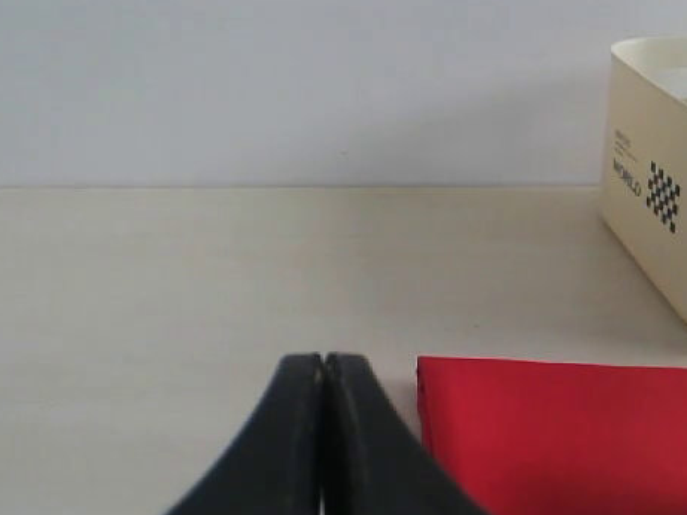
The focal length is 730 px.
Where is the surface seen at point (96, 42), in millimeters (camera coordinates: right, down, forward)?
(-220, -192, 639)

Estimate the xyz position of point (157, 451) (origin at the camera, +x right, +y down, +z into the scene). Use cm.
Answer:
(-10.0, 10.4, 40.0)

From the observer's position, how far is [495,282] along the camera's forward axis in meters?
0.541

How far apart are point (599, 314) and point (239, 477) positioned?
45.6 centimetres

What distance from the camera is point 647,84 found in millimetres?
487

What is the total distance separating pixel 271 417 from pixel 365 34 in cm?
57.5

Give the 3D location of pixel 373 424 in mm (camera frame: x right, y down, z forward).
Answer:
(4, 21, 94)

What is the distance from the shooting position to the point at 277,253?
0.586 meters

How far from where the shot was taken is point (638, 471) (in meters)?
0.370

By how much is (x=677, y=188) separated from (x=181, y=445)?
1.093 feet

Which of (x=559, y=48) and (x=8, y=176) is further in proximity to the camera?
(x=8, y=176)

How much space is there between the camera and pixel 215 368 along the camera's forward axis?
0.457m

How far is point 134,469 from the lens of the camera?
1.276ft

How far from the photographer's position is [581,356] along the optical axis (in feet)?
1.511

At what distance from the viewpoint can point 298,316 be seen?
1.659ft

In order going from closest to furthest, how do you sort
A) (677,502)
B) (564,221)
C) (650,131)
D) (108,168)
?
(677,502) → (650,131) → (564,221) → (108,168)

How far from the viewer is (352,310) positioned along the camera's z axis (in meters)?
0.511

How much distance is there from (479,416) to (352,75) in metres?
0.356

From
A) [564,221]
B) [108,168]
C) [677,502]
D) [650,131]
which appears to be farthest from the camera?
[108,168]

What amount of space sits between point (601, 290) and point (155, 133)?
41.3 centimetres

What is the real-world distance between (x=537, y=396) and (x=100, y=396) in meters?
0.251

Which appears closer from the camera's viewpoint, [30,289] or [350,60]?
[30,289]
